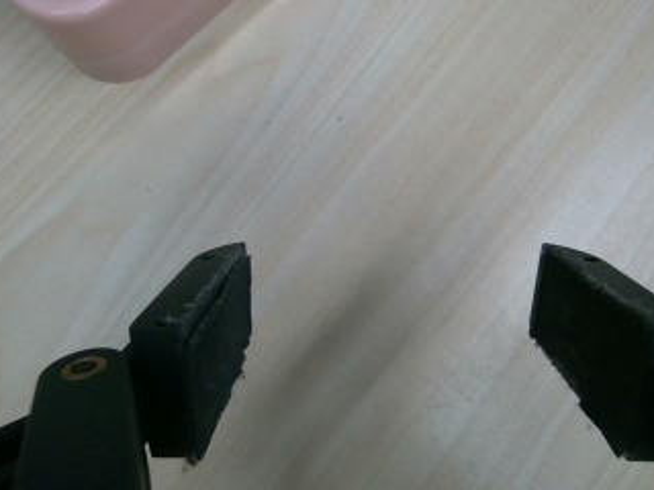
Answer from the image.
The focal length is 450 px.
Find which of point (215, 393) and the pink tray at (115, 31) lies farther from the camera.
The pink tray at (115, 31).
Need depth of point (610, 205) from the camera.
5.9in.
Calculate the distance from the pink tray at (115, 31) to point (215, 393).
4.8in.
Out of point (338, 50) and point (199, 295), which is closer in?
Point (199, 295).
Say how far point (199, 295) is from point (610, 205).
5.7in.
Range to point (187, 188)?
6.2in.
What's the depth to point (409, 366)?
5.8in.
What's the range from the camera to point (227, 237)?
6.1in.
